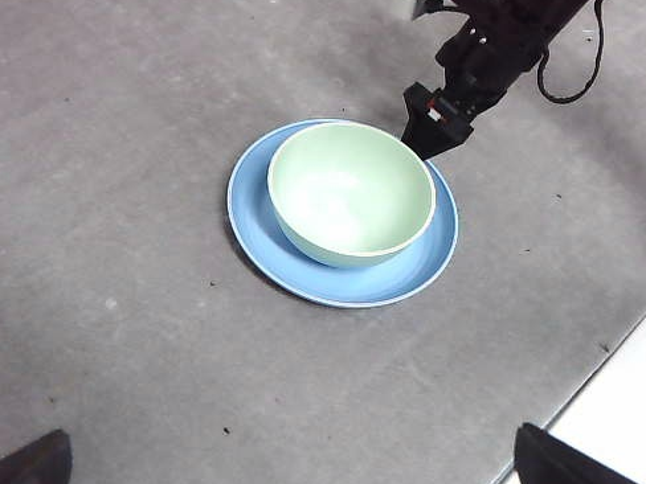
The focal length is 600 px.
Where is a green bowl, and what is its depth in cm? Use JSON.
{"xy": [352, 192], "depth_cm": 55.2}
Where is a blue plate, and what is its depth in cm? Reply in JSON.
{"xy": [381, 284], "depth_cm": 50.4}
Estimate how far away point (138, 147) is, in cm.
55.0
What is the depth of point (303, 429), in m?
0.437
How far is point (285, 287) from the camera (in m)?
0.473
